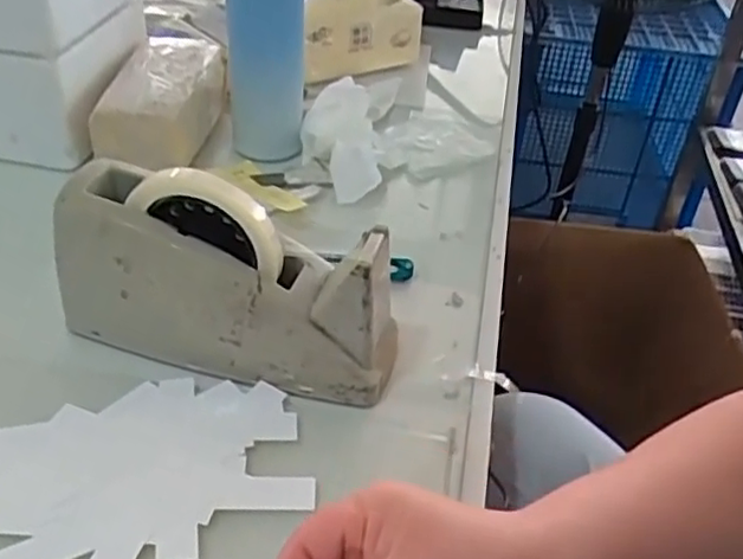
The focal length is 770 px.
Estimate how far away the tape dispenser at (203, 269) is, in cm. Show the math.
Opposite edges: (55, 237), (397, 323)
True size ≈ 22.0 cm
Apparent size = sqrt((397 - 55)^2 + (323 - 237)^2) = 353 px
Depth = focal length * true size / apparent size = 770 * 22.0 / 353 = 48.0 cm
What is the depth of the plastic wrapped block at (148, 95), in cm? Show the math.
Opposite edges: (94, 107), (223, 107)
True size ≈ 11.5 cm
Apparent size = 223 - 94 = 129 px
Depth = focal length * true size / apparent size = 770 * 11.5 / 129 = 68.6 cm
